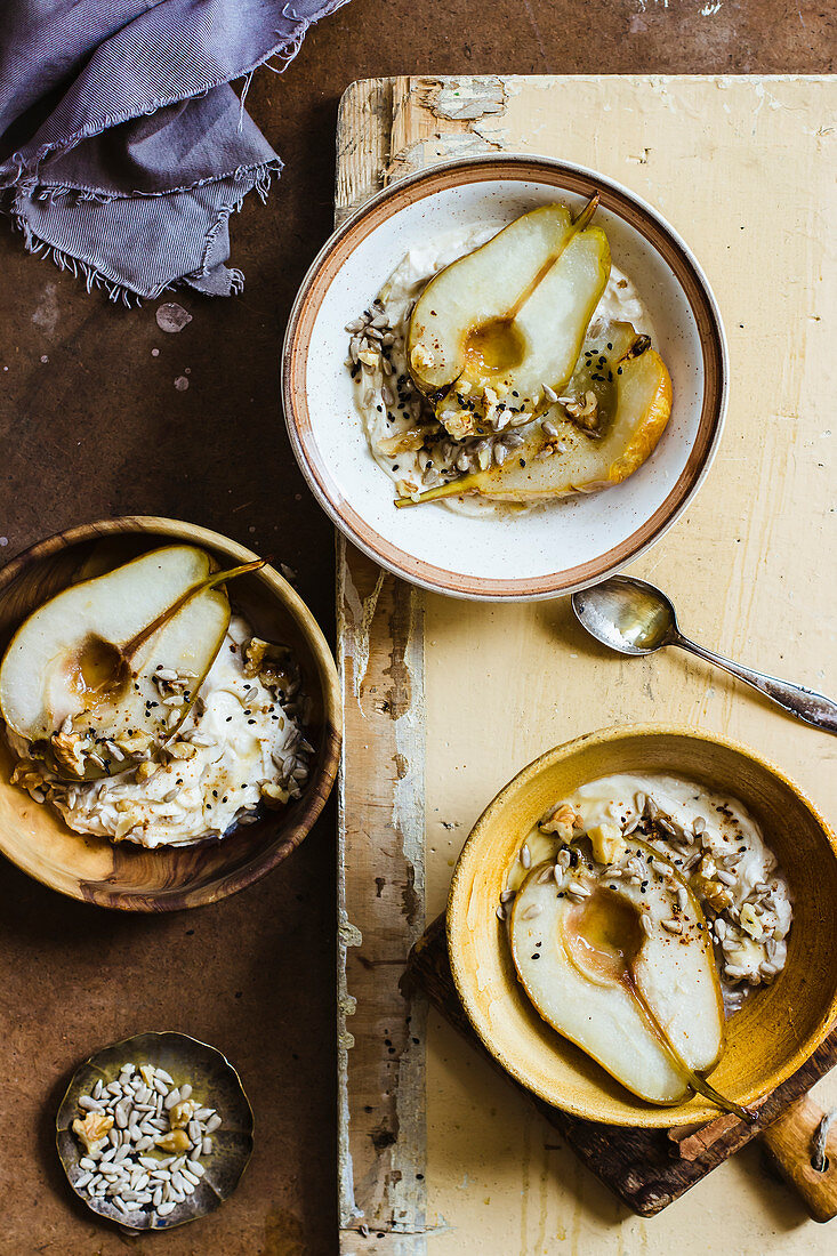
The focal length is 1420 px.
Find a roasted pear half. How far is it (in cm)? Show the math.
Pixel: (625, 971)
Endpoints: (549, 863), (740, 1114)
Size in pixels = √((740 - 549)² + (1114 - 863)²) = 315 px
Physical size ≈ 11.0 cm
Distance from the camera = focal length × physical size / size in pixels = 1420 × 11.0 / 315 = 49.6 cm
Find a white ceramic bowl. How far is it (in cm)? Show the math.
Pixel: (536, 531)
Endpoints: (396, 185), (596, 580)
Size in pixels = √((596 - 396)² + (580 - 185)²) = 443 px
Physical size ≈ 16.1 cm
Distance from the camera = focal length × physical size / size in pixels = 1420 × 16.1 / 443 = 51.6 cm
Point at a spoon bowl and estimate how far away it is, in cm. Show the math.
Pixel: (627, 616)
Endpoints: (572, 598), (677, 631)
Size in pixels = √((677 - 572)² + (631 - 598)²) = 110 px
Physical size ≈ 4.2 cm
Distance from the camera = focal length × physical size / size in pixels = 1420 × 4.2 / 110 = 54.2 cm
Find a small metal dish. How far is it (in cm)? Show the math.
Pixel: (203, 1088)
Endpoints: (96, 1053), (236, 1185)
Size in pixels = √((236 - 96)² + (1185 - 1053)²) = 192 px
Physical size ≈ 7.8 cm
Distance from the camera = focal length × physical size / size in pixels = 1420 × 7.8 / 192 = 57.7 cm
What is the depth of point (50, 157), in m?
0.57
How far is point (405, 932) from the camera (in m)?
0.55
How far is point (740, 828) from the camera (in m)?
0.51
